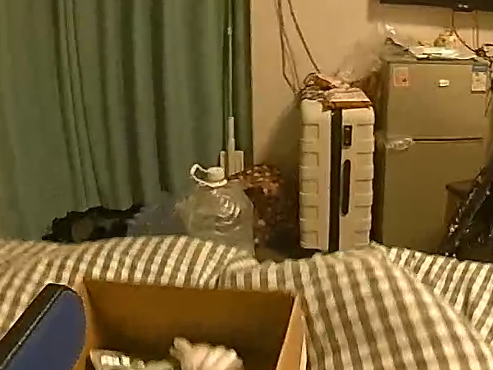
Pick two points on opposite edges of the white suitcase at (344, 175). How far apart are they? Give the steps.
Real span ≈ 27.6 cm
Edges: (299, 175), (372, 175)
Span in the image = 372 − 299 = 73 px
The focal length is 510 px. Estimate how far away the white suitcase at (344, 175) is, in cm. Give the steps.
Depth = focal length × real span ÷ span in the image = 510 × 27.6 ÷ 73 = 192.8 cm
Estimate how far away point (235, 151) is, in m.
2.367
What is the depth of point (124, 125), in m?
2.355
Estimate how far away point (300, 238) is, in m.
2.059
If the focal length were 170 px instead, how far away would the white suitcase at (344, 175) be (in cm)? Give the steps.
Depth = focal length × real span ÷ span in the image = 170 × 27.6 ÷ 73 = 64.3 cm
